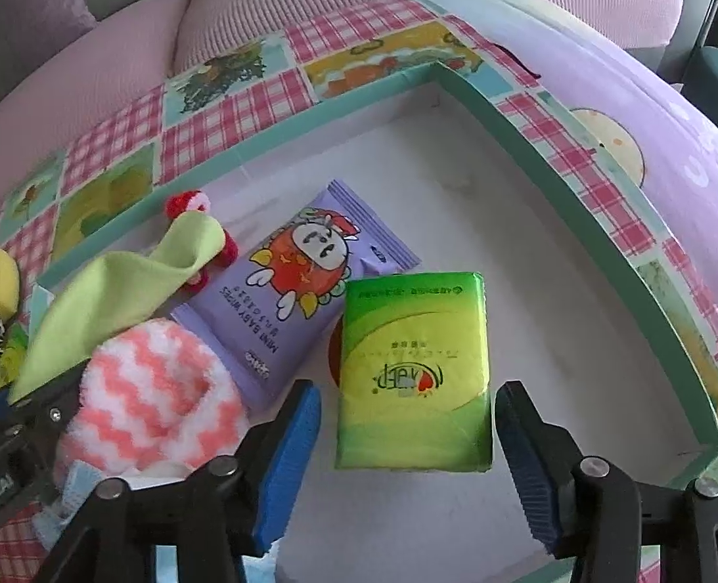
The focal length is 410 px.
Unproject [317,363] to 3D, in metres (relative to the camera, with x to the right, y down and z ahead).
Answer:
(-0.017, 0.029, 0.164)

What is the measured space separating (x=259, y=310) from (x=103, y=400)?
0.078 meters

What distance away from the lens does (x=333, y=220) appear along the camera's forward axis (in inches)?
6.92

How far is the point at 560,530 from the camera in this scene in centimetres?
6.0

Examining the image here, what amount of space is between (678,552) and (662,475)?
0.282ft

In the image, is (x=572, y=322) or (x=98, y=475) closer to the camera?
(x=98, y=475)

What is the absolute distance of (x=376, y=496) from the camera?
13.9cm

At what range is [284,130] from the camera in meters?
0.200

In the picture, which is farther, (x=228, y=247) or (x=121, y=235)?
(x=121, y=235)

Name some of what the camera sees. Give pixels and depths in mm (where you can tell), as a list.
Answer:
- green tissue pack (416, 375): 115 mm
- purple baby wipes packet (299, 293): 163 mm
- teal-rimmed tray (613, 239)

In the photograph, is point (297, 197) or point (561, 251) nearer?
point (561, 251)

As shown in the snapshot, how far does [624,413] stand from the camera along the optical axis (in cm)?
12.6

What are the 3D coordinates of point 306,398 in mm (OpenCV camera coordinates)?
(-15, 29, 108)

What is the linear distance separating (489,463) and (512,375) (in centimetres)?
5.2

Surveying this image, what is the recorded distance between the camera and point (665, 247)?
14.8 centimetres

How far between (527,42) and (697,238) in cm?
18.4

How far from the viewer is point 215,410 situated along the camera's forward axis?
0.452ft

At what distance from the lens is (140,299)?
15.7 cm
